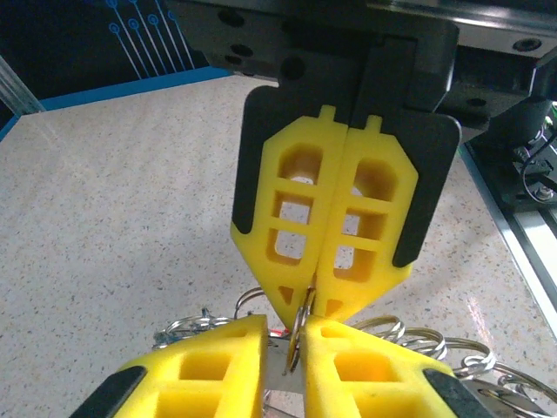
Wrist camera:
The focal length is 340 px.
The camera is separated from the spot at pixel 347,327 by 8.1 centimeters.
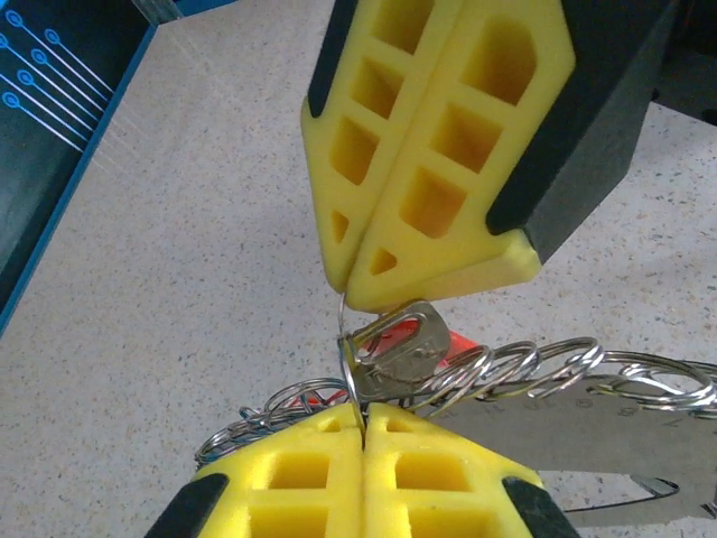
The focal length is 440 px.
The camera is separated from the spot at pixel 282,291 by 35.3 centimeters.
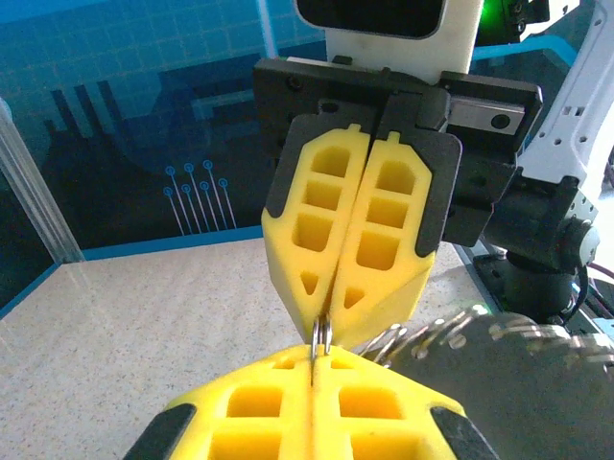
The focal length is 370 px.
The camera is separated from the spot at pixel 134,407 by 38.4 centimeters.
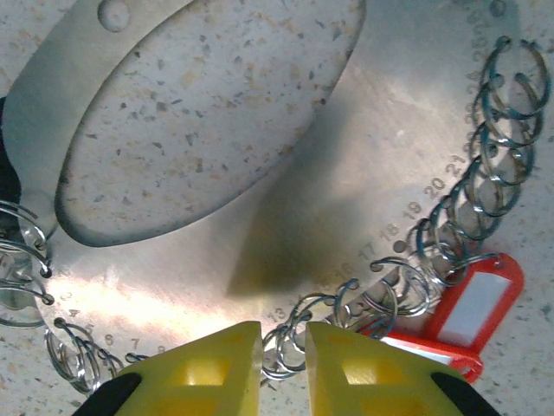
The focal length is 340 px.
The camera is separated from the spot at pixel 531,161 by 10.7 centimeters.
